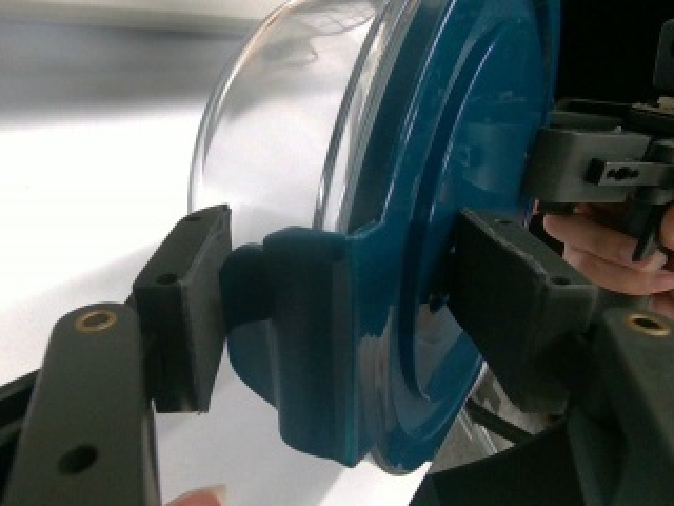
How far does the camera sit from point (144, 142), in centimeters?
About 21.3 cm from the camera.
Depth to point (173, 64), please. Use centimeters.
24.4 cm or so.
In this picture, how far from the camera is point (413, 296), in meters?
I'd say 0.100 m.
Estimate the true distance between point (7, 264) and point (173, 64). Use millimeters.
It comes to 142 mm.
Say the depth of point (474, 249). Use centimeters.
Around 10.3 cm.
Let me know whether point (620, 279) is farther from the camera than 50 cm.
No
